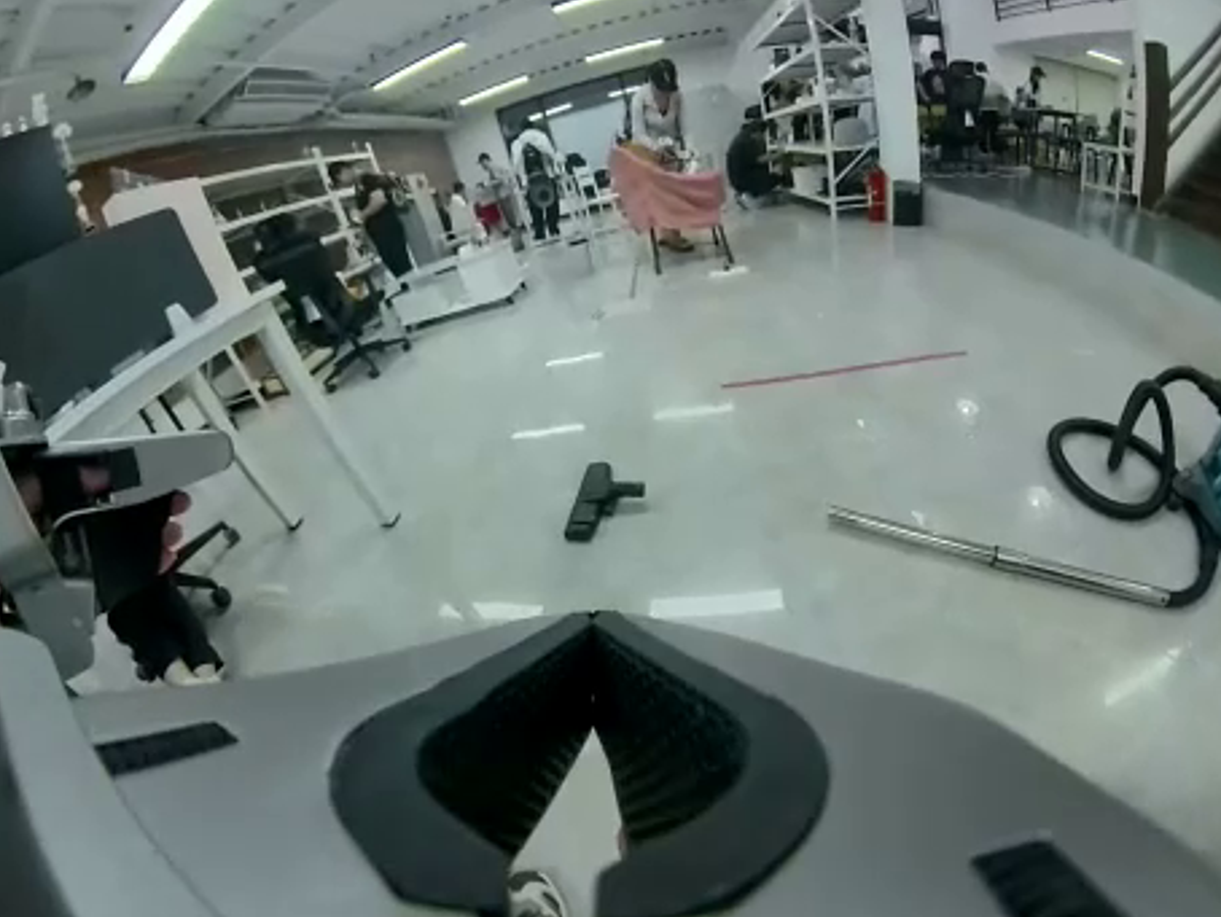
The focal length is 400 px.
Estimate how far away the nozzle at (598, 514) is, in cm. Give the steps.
True span ≈ 17.4 cm
Edges: (585, 542), (616, 480)
Span in pixels = sqrt((616 - 585)^2 + (542 - 480)^2) = 69 px
Depth = focal length * true span / span in pixels = 400 * 17.4 / 69 = 100.9 cm
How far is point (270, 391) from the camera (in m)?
2.836
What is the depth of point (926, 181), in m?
2.528
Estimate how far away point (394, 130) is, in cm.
513.0
